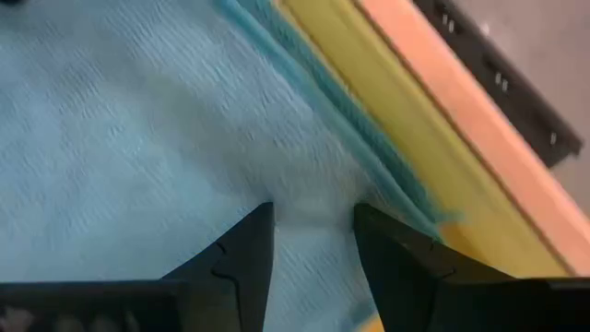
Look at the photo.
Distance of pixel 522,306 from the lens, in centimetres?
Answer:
About 4.0 cm.
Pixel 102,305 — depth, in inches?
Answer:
About 1.4 in.
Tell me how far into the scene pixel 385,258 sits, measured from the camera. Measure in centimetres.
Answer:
About 8.1 cm.
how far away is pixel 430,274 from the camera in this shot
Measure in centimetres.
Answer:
About 6.1 cm.
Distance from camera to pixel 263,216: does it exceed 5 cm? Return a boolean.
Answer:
True
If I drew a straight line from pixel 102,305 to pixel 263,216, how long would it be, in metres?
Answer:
About 0.059 m.
